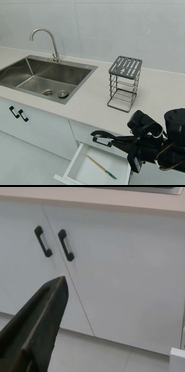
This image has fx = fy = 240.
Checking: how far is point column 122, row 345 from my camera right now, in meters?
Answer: Approximately 1.119 m.
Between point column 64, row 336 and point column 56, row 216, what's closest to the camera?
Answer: Point column 56, row 216.
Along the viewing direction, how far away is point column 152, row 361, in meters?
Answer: Approximately 1.033 m.
